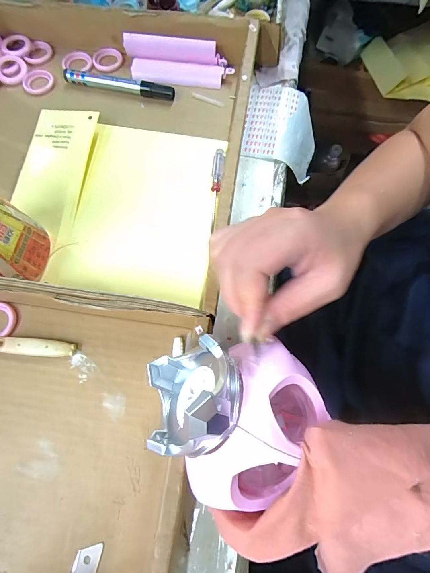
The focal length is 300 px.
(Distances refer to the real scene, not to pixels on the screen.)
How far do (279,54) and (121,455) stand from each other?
1.570 ft

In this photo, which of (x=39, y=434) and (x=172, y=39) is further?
(x=172, y=39)

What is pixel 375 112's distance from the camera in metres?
0.72

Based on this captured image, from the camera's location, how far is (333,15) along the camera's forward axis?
25.99 inches

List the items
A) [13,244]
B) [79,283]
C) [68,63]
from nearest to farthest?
1. [13,244]
2. [79,283]
3. [68,63]

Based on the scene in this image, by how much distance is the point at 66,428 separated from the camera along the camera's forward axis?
262mm

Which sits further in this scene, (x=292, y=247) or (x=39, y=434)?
(x=39, y=434)

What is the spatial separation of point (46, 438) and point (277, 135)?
39.2cm

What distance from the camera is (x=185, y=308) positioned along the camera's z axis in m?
0.24

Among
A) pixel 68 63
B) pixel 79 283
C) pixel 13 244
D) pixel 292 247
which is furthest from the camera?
pixel 68 63

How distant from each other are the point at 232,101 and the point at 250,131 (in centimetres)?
4.7

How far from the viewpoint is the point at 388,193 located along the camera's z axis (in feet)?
0.79

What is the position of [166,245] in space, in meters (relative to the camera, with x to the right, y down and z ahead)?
(-0.050, -0.043, 0.317)

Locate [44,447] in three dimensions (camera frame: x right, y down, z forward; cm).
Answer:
(-14.5, 13.7, 25.7)

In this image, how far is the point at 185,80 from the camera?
0.38 m

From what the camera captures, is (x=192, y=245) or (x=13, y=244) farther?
(x=192, y=245)

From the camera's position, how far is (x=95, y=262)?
306 millimetres

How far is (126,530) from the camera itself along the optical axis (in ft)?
0.79

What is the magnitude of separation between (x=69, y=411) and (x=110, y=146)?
275mm

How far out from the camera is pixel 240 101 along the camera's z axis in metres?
0.30

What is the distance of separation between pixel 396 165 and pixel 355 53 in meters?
0.64

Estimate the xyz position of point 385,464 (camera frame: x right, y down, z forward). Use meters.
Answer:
(0.093, 0.097, 0.164)

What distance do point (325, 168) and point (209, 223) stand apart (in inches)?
28.88
